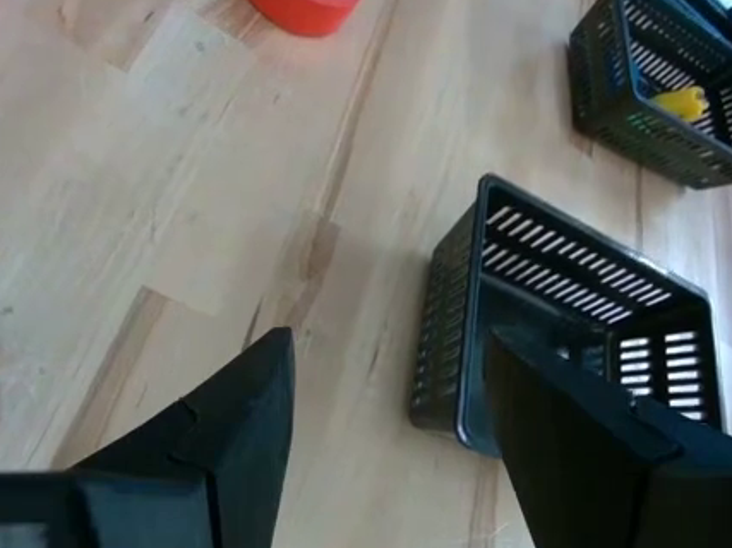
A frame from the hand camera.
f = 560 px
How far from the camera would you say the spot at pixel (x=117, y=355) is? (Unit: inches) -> 7.5 in.
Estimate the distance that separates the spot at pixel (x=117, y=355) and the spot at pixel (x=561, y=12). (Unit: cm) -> I get 39.4 cm.
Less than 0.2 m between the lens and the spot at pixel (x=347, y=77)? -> No
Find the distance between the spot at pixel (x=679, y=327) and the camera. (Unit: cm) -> 29.6 cm.
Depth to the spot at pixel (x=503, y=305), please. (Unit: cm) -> 28.9 cm.
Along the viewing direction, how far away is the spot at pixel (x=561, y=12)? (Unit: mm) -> That's 417 mm.
